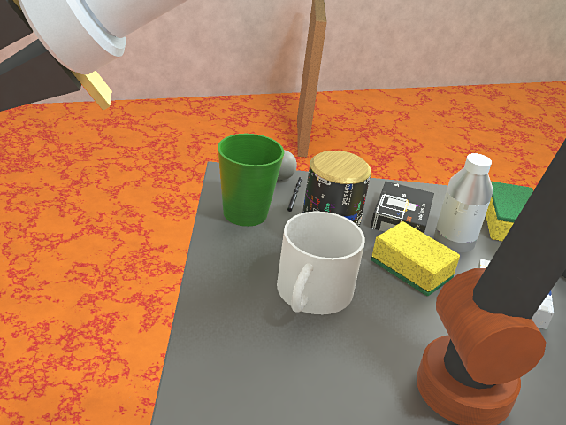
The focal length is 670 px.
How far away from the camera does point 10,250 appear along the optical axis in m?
2.24

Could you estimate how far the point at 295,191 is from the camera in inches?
36.96

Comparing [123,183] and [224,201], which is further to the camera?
[123,183]

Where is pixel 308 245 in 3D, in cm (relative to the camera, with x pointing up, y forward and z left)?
(-3.9, 79.4, -3.0)

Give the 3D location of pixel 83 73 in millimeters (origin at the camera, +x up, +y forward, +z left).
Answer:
(81, 395, 117)

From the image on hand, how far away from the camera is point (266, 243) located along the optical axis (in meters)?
0.84

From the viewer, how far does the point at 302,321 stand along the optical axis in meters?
0.73

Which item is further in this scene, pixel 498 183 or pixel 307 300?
pixel 498 183

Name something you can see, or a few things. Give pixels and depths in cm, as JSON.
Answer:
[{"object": "cup", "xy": [248, 181], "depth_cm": 81.6}, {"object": "can", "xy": [337, 184], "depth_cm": 77.6}, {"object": "bottle", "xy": [465, 204], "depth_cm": 82.9}, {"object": "sponge", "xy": [415, 258], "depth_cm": 78.5}]

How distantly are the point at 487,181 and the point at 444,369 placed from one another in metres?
0.28

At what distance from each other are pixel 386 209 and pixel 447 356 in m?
0.28

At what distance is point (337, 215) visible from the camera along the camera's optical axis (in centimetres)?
76.9

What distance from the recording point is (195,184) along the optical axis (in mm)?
2700

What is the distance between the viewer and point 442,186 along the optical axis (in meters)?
1.00

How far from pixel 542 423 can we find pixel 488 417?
66 millimetres

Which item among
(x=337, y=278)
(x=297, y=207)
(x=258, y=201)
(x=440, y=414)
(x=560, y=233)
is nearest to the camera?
(x=560, y=233)

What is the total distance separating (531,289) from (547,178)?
9.5 centimetres

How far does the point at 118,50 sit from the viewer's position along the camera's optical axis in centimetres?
39.2
